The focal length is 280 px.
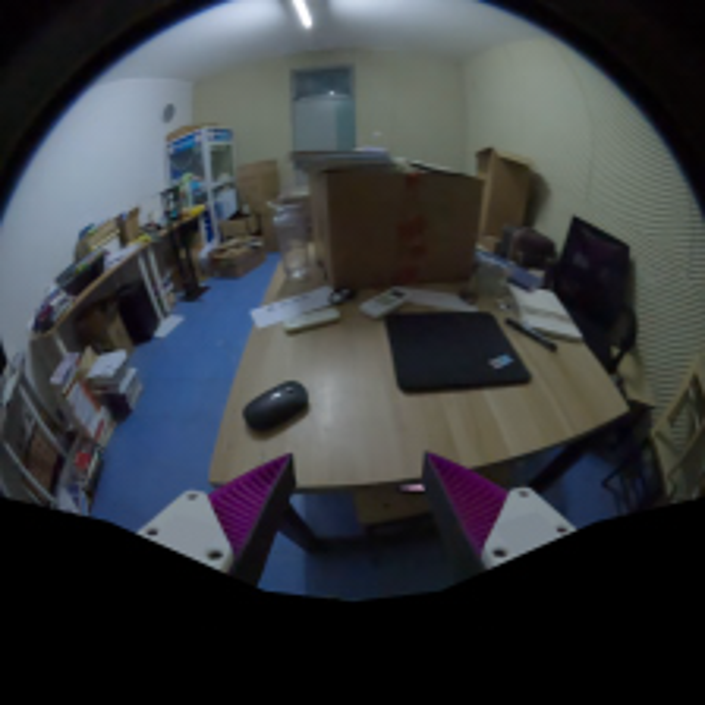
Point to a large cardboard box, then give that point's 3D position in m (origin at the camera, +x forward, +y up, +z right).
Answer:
[401, 225], at (0.598, 0.300, 0.114)

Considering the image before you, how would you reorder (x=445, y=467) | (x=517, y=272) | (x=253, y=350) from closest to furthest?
1. (x=445, y=467)
2. (x=253, y=350)
3. (x=517, y=272)

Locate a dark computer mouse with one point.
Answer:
(278, 404)

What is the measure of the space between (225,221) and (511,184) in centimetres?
300.8

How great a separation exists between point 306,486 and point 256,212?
333.9 centimetres

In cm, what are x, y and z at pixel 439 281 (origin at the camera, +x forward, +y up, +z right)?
(72.3, 19.5, 23.8)

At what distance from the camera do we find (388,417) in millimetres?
389

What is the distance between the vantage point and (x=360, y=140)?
2.745 m

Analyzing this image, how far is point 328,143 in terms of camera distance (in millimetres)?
2720

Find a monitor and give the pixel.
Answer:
(593, 284)

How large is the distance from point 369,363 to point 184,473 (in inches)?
43.01

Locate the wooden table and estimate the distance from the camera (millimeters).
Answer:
[379,420], 385 millimeters

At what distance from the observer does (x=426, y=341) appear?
512mm

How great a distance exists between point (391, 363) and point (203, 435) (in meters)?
1.133

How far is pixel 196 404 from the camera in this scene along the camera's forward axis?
132.4 centimetres

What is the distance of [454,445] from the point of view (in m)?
0.343

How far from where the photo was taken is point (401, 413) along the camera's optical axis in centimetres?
39.2

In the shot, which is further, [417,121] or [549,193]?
[417,121]

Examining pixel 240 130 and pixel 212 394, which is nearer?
pixel 212 394

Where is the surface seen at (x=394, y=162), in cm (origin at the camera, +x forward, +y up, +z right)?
(54.7, 46.1, 10.2)

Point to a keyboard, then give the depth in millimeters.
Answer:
[313, 319], 569 millimeters

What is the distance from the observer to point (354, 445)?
1.160 ft
